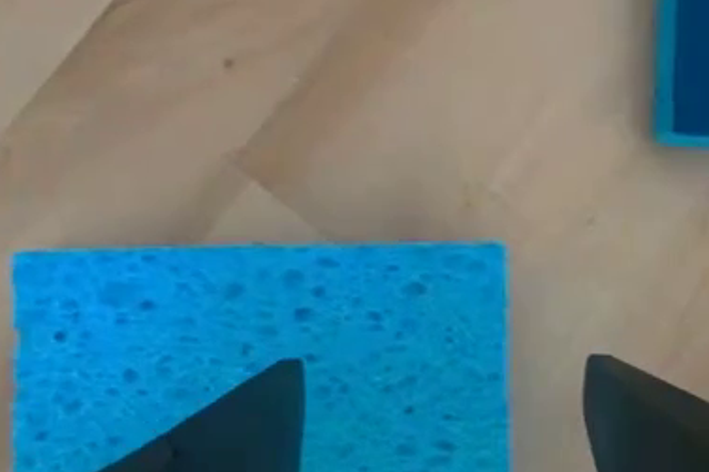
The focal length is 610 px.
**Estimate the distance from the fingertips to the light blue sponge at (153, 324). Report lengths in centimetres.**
6.4

